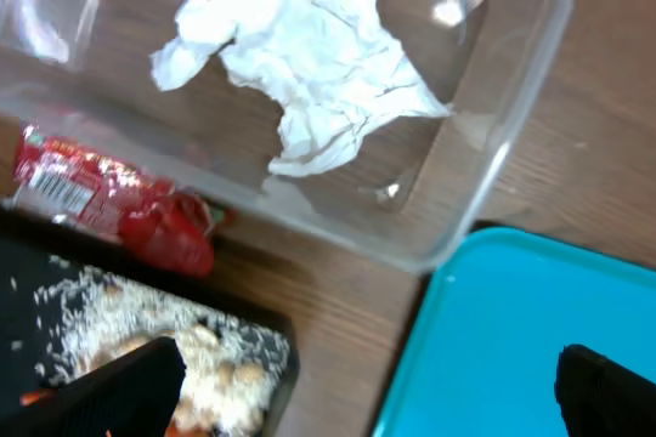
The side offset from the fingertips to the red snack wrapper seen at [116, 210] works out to 0.16 m to the left.
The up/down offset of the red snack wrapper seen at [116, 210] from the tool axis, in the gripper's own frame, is 0.03 m down.
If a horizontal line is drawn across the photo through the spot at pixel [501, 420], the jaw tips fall above it.
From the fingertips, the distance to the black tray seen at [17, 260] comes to 0.30 m.
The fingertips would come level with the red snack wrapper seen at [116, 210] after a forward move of 0.16 m.
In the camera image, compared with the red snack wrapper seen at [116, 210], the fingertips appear lower.
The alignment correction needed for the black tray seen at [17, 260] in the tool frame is 0.24 m to the left and 0.07 m down.
